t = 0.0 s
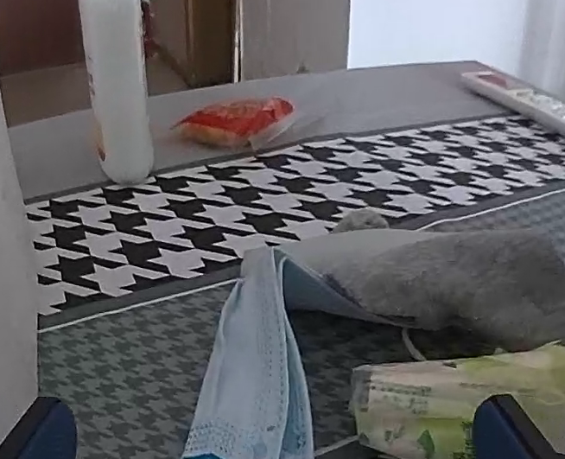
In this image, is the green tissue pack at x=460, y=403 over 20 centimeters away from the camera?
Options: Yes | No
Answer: No
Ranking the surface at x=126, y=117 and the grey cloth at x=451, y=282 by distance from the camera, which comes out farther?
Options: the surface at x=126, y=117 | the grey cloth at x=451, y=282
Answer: the surface at x=126, y=117
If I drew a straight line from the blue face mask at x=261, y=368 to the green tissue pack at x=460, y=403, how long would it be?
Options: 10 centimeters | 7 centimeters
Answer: 7 centimeters
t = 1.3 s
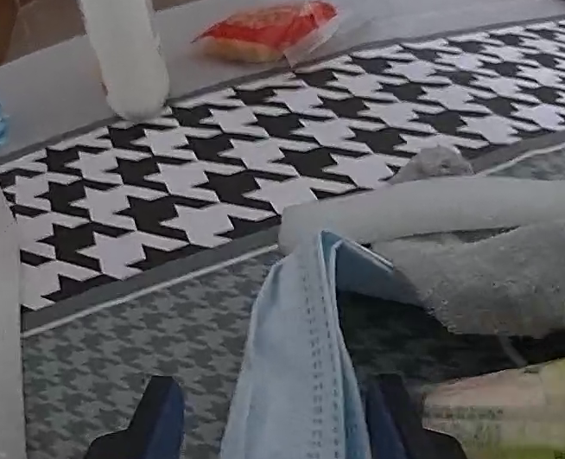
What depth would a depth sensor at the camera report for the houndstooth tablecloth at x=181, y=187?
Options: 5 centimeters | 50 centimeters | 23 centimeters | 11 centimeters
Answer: 23 centimeters
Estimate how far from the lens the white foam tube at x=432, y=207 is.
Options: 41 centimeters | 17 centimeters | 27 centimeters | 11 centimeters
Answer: 17 centimeters
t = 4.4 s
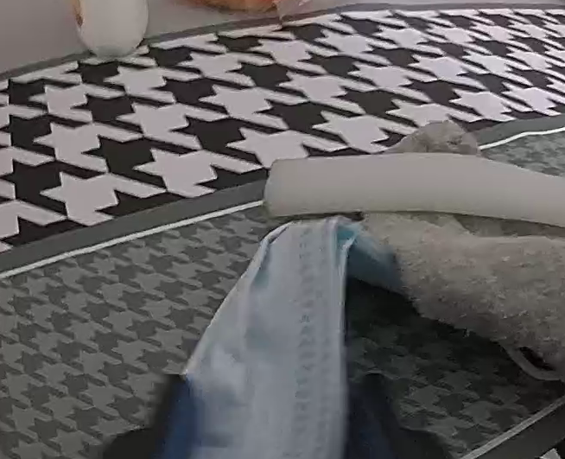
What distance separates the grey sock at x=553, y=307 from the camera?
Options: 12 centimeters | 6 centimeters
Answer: 12 centimeters
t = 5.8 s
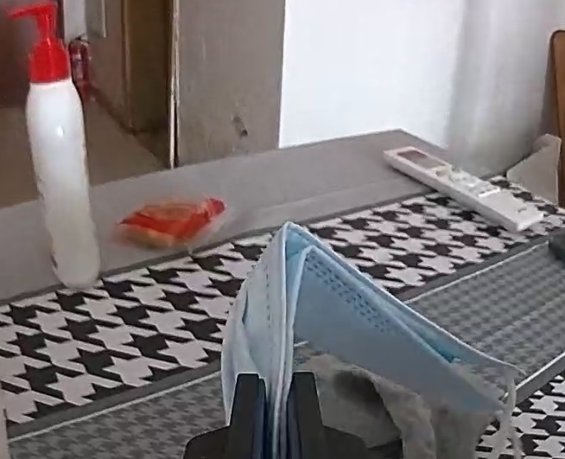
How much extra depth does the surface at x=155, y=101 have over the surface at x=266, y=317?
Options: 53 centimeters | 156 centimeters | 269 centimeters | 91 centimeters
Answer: 269 centimeters
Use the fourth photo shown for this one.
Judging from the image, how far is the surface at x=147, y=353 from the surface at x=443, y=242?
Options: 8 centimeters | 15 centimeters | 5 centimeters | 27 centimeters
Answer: 27 centimeters
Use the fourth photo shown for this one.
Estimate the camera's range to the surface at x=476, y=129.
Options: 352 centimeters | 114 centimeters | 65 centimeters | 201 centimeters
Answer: 201 centimeters
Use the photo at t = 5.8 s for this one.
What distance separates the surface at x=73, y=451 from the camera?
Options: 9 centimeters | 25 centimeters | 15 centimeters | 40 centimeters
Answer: 25 centimeters
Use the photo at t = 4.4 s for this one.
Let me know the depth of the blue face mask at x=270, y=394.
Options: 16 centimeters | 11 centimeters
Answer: 11 centimeters
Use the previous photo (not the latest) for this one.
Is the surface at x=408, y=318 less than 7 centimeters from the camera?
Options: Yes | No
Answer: No
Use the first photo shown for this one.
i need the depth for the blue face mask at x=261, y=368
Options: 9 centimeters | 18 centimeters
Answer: 18 centimeters
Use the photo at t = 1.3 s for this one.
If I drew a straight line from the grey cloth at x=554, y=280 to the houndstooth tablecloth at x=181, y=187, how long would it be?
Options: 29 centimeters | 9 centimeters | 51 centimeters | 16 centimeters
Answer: 16 centimeters
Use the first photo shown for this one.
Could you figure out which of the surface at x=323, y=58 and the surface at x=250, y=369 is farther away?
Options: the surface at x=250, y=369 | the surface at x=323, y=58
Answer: the surface at x=323, y=58
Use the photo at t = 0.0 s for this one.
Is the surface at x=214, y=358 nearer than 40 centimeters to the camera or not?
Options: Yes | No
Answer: Yes
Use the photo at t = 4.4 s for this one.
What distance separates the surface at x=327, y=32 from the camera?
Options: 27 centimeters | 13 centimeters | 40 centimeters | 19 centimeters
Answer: 27 centimeters
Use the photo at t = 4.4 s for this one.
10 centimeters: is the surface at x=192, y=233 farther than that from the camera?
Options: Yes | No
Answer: Yes
